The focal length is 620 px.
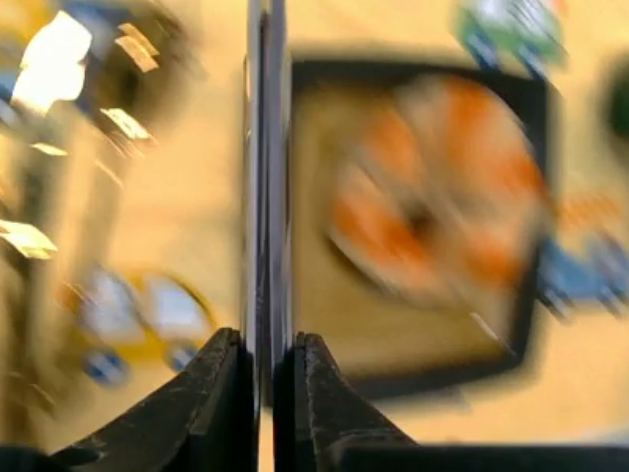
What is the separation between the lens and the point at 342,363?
352mm

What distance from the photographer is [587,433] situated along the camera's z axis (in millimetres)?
458

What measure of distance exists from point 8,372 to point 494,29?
33.5cm

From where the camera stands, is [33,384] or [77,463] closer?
[77,463]

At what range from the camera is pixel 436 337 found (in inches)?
14.95

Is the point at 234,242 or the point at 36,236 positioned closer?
the point at 36,236

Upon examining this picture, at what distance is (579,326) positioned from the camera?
44.2 cm

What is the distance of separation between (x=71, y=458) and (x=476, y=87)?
326mm

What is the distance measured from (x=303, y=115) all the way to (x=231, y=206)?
60 mm

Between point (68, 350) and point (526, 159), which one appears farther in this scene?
point (526, 159)

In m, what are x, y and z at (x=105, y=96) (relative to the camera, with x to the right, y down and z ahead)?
(-0.100, -0.067, 0.295)

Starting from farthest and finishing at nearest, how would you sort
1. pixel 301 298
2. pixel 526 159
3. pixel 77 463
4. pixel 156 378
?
pixel 526 159, pixel 301 298, pixel 156 378, pixel 77 463

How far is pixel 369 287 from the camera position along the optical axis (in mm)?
360

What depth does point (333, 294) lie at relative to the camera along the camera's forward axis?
13.72 inches

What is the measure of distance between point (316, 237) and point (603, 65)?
240 mm

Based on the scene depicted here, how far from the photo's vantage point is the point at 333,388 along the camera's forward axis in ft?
0.341

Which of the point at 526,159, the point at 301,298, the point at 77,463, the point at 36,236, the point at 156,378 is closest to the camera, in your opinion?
the point at 77,463

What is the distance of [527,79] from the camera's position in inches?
14.64

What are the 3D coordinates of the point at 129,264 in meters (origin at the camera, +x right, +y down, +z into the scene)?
(-0.093, 0.014, 0.307)

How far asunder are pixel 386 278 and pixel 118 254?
147 mm

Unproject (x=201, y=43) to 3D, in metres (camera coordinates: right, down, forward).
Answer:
(-0.057, -0.096, 0.312)

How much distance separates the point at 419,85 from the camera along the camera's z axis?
13.42 inches

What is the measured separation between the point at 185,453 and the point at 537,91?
1.161 feet
